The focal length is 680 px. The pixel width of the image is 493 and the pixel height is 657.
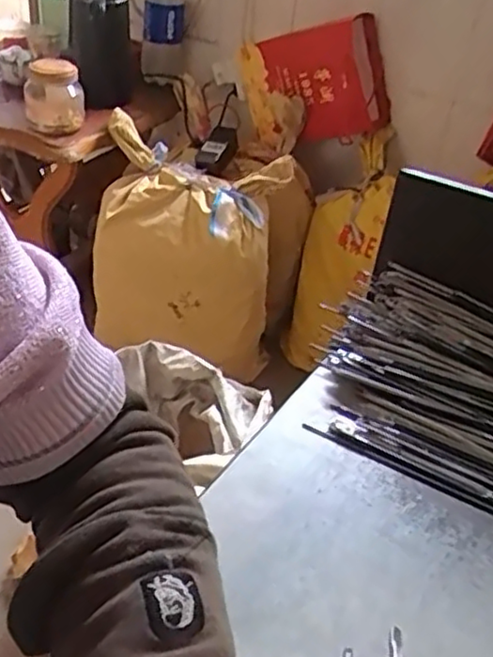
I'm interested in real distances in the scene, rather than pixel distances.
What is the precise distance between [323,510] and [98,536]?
0.562 ft

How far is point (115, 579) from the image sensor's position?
0.717 ft

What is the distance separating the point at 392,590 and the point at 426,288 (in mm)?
222

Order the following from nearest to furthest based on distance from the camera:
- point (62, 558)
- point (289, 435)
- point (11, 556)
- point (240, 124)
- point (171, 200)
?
point (62, 558) < point (289, 435) < point (11, 556) < point (171, 200) < point (240, 124)

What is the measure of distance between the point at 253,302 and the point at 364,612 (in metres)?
1.001

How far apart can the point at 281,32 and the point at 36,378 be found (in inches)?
48.68

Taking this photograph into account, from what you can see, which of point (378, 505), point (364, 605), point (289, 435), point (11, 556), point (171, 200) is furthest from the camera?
point (171, 200)

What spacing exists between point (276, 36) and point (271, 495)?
46.08 inches

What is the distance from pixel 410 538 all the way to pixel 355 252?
103.3 cm

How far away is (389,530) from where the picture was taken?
363 mm

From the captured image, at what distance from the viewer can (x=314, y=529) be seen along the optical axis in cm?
35.9

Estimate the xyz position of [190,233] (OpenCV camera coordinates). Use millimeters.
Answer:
(-107, -180, 1287)

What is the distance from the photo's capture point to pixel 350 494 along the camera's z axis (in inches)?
14.99

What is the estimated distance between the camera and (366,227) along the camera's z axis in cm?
137.7

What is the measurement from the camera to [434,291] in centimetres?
47.9

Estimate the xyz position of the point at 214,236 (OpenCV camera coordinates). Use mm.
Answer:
(-60, -171, 1260)

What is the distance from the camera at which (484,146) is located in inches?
49.44

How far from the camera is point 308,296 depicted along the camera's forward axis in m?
1.473

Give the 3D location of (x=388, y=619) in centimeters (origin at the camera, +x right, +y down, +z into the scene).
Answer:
(6.6, 13.6, 32.2)

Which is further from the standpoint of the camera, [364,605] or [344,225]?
[344,225]

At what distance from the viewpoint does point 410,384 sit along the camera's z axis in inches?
17.15

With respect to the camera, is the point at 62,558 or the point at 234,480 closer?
the point at 62,558

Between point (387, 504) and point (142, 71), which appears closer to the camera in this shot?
point (387, 504)
